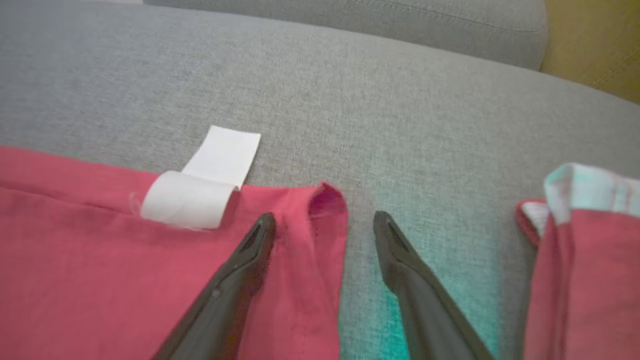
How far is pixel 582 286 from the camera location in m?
0.064

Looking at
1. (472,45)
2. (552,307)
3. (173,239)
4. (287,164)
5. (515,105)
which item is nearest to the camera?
(552,307)

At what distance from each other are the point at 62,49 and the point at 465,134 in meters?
0.252

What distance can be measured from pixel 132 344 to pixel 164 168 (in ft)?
0.225

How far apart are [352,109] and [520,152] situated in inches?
3.87

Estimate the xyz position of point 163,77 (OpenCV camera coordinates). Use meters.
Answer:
(-0.088, -0.069, 0.136)

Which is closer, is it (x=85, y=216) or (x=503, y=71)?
(x=85, y=216)

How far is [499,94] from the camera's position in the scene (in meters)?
0.165

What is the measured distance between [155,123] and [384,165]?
0.114 m

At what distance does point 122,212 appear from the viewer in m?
0.090

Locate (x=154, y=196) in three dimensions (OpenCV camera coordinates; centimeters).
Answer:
(-5.7, -0.1, 8.3)

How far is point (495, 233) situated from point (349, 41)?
162 mm

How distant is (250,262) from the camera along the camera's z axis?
0.078 metres

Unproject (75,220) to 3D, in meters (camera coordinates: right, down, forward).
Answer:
(-0.092, 0.008, 0.089)

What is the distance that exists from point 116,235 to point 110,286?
1.9 centimetres

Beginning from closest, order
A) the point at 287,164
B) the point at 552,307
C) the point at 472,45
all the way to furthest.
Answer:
1. the point at 552,307
2. the point at 287,164
3. the point at 472,45

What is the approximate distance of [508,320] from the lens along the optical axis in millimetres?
94

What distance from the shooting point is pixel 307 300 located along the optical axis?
0.085m

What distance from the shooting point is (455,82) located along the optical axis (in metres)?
0.165

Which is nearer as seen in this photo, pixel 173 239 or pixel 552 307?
pixel 552 307

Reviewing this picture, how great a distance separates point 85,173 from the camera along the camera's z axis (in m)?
0.097

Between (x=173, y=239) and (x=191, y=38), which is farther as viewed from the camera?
(x=191, y=38)

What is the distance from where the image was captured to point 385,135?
0.427 feet
